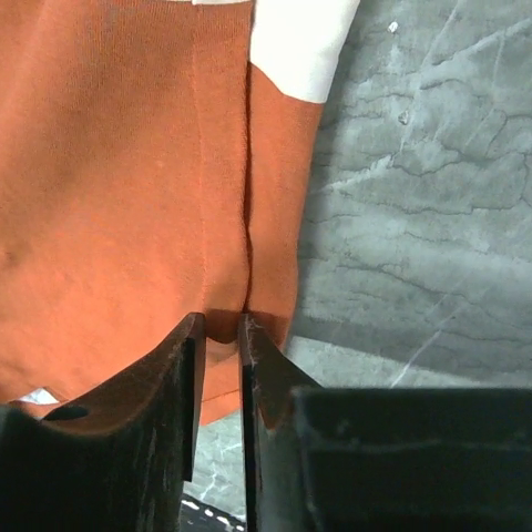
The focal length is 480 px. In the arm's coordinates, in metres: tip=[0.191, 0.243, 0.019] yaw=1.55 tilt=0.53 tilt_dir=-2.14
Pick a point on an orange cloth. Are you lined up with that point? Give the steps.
Orange cloth: at (90, 143)
Where the gripper would land: (226, 319)
Error right in the picture: about -0.042 m
Error up in the picture: about 0.051 m
Picture right, in the arm's axes = (cos(yaw), sin(yaw)) = (cos(1.55), sin(1.55)) = (0.021, 1.000)
Picture up, in the arm's axes = (-sin(yaw), cos(yaw)) = (-1.000, 0.021)
Move = error right * picture right + error up * picture up = -0.042 * (0.021, 1.000) + 0.051 * (-1.000, 0.021) = (-0.052, -0.041) m
Goal = tip + move = (0.191, 0.243) + (-0.052, -0.041) = (0.139, 0.202) m
Distance to move = sqrt((-0.052)^2 + (-0.041)^2) = 0.066 m
Lined up (within 0.02 m)? 0.066 >= 0.02, so no
